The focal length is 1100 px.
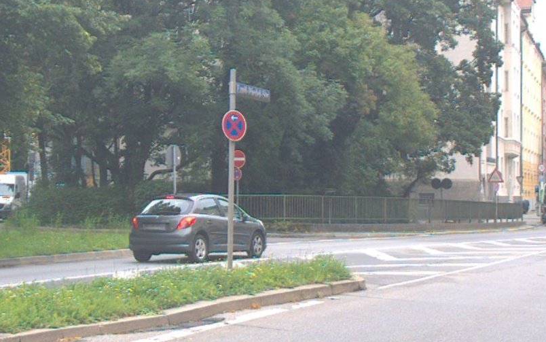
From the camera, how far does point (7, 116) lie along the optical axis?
84.4 feet

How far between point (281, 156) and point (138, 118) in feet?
29.8

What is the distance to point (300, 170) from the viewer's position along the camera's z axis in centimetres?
5108

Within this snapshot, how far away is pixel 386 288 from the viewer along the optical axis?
17.8 metres

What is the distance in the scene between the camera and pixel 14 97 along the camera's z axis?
25572 millimetres

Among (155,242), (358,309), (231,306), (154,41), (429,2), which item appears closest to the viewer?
(231,306)

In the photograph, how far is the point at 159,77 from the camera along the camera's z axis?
38.5 metres

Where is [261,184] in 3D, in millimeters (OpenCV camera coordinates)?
(-544, 572, 48127)

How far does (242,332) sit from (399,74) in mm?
36115

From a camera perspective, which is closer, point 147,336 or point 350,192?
point 147,336

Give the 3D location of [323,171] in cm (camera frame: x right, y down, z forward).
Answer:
(231, -1, 5118)

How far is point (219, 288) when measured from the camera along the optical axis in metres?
14.0

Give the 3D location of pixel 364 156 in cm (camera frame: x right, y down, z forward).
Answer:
(440, -64, 5369)

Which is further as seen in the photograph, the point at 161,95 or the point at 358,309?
the point at 161,95

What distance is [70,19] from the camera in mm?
22691

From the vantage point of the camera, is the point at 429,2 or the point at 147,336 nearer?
the point at 147,336

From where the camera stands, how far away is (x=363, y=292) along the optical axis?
17.1 meters

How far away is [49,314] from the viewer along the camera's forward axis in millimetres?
11060

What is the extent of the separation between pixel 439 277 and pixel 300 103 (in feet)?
59.9

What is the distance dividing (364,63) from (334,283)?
2962 centimetres

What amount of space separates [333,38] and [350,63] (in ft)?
3.85

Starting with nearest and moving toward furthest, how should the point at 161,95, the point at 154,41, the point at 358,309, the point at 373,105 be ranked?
1. the point at 358,309
2. the point at 154,41
3. the point at 161,95
4. the point at 373,105

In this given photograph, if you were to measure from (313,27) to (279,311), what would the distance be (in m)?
30.8
